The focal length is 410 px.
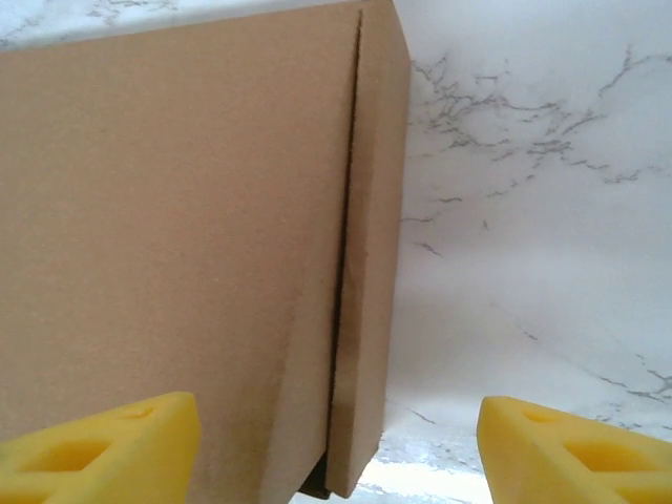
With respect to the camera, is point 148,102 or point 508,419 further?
point 148,102

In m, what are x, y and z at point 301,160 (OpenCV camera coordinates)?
(-0.011, -0.030, 0.129)

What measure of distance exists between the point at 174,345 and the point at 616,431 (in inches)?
4.65

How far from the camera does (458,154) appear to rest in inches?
6.60

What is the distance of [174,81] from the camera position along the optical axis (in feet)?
0.502

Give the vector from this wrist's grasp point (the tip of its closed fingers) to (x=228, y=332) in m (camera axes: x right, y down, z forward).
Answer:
(-0.034, -0.012, 0.034)

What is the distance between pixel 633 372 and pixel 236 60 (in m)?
0.179

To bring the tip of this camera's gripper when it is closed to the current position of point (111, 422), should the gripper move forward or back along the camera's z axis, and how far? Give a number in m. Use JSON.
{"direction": "back", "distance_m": 0.018}

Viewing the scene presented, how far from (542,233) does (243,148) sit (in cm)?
11.4

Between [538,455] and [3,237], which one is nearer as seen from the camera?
[538,455]

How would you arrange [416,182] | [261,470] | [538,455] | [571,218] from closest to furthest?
[538,455] → [261,470] → [571,218] → [416,182]

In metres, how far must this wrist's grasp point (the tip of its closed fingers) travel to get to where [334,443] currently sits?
0.045

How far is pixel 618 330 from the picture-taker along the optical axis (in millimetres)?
147

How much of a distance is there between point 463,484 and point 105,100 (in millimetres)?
211

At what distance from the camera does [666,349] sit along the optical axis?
0.142 meters

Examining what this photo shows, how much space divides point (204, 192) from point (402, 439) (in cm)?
12.8

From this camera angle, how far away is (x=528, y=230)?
0.519 ft

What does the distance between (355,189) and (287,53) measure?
0.173 ft

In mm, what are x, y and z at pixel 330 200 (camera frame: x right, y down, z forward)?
(-2, -17, 127)

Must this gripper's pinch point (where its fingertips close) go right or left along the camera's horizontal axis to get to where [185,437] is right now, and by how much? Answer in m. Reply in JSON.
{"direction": "left", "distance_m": 0.032}

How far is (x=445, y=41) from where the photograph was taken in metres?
0.170

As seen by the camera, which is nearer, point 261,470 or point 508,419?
point 508,419

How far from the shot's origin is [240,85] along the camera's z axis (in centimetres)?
14.2

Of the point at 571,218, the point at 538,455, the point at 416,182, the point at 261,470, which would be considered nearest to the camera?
the point at 538,455

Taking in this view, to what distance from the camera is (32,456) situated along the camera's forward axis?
0.065 metres

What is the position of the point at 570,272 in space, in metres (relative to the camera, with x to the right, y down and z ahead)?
(0.087, 0.006, 0.153)

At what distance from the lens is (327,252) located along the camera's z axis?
127mm
